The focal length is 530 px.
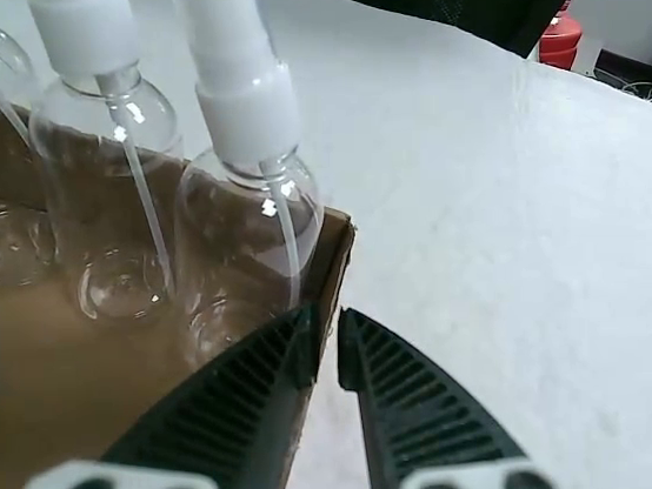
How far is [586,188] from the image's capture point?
0.34 m

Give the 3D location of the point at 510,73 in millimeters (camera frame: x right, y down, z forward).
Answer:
(145, -135, 413)

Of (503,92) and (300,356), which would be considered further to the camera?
(503,92)

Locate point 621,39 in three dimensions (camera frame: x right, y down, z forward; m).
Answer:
(0.982, -0.682, 1.719)

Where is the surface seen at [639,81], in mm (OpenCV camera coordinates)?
(1045, -544, 1723)

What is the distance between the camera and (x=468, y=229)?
0.29 meters

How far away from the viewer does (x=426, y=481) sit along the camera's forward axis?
7.6cm

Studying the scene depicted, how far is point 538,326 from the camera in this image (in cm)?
25.4

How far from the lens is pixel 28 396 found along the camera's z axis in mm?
195

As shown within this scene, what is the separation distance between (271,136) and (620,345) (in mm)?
222

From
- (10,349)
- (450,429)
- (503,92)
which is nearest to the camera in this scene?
(450,429)

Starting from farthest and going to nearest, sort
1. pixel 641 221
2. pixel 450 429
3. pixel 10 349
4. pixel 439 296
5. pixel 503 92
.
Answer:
pixel 503 92 > pixel 641 221 > pixel 439 296 > pixel 10 349 > pixel 450 429

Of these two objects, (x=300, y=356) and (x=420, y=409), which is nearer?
(x=420, y=409)

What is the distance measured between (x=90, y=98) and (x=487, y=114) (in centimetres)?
29.3

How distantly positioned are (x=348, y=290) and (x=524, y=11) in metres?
0.38

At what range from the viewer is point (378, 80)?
36.9 centimetres

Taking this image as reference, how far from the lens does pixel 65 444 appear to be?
0.591 ft

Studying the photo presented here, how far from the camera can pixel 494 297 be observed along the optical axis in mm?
261

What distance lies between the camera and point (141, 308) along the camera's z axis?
0.712 ft

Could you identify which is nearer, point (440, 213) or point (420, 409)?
point (420, 409)

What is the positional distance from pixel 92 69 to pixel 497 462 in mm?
123

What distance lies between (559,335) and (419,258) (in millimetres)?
77
